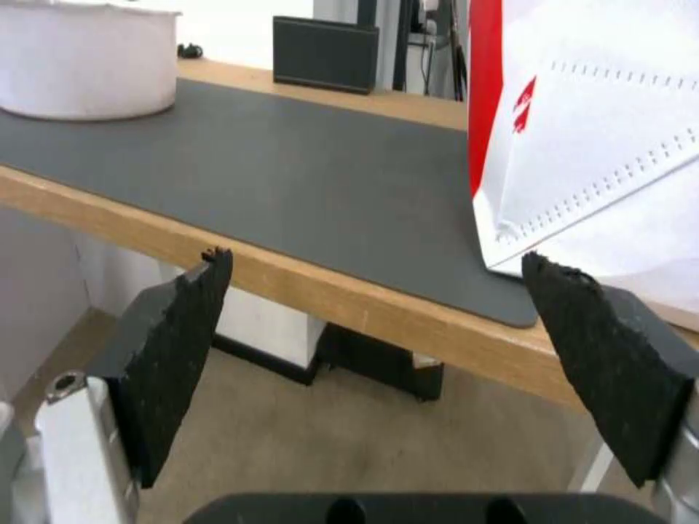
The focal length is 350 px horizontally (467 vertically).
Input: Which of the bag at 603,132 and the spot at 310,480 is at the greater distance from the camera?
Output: The spot at 310,480 is the farther one.
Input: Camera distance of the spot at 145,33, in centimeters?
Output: The depth is 40.7 centimeters.
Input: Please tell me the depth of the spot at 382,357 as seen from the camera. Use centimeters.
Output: The camera is 138.1 centimeters from the spot at 382,357.
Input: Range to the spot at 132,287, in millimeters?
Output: I'd estimate 1407 millimeters.
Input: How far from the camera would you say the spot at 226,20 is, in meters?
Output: 0.918 meters, roughly.
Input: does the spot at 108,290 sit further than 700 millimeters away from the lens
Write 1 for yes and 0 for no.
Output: 1
